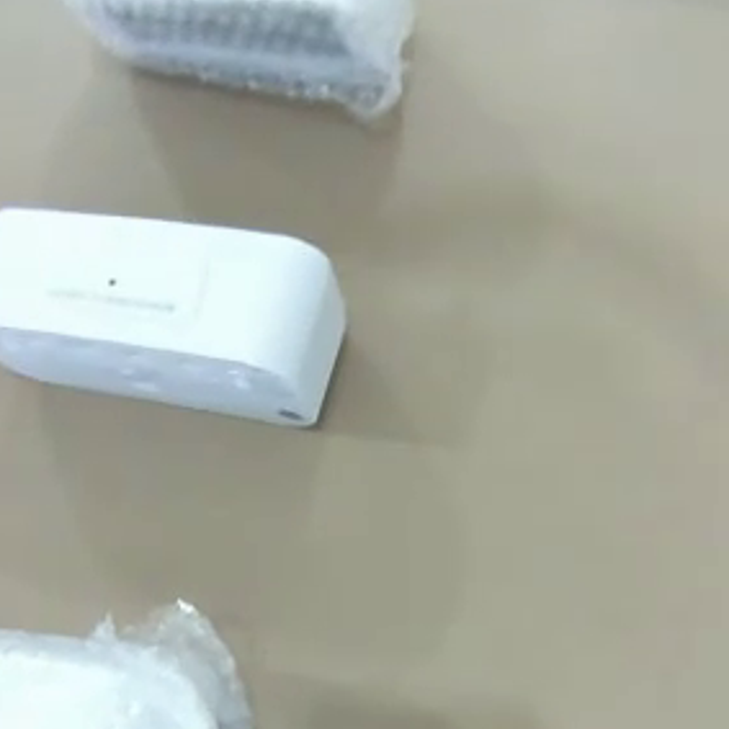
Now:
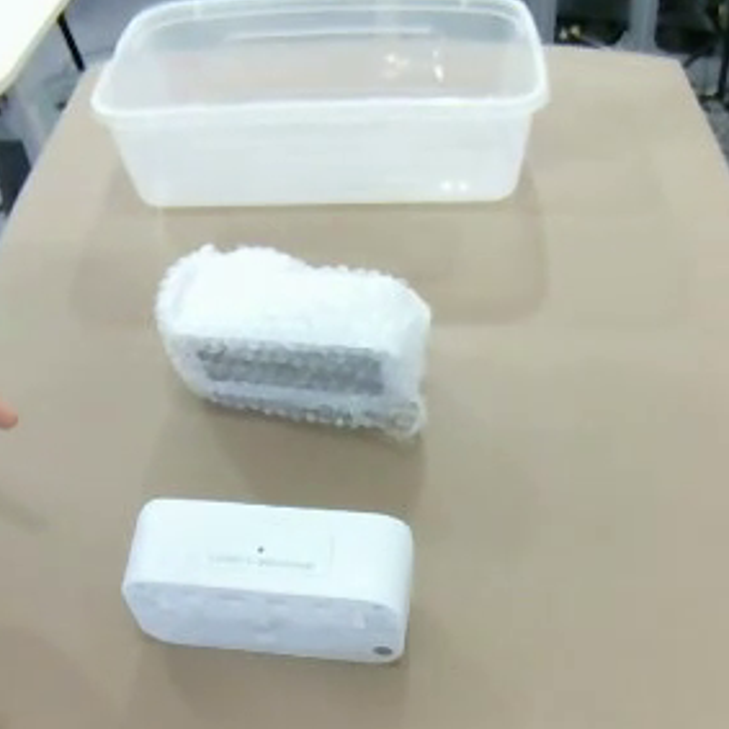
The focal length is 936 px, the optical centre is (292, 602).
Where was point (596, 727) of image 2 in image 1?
[570, 547]
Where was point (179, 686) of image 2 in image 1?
[49, 437]
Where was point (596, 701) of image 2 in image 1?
[577, 510]
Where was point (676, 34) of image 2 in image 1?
out of view
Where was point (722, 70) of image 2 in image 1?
out of view
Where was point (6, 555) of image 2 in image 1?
out of view
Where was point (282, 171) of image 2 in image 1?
out of view
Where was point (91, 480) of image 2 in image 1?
out of view
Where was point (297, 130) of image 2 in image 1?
out of view
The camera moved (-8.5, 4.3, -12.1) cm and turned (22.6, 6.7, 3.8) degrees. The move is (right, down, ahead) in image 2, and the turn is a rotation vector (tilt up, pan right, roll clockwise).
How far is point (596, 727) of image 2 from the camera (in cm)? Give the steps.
Match in image 1: (570, 547)
Lens distortion: too large to triangulate
Depth by eye ~ 44.5 cm
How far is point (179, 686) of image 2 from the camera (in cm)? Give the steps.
Match in image 1: (49, 437)
Lens distortion: too large to triangulate
Depth by eye ~ 47.8 cm
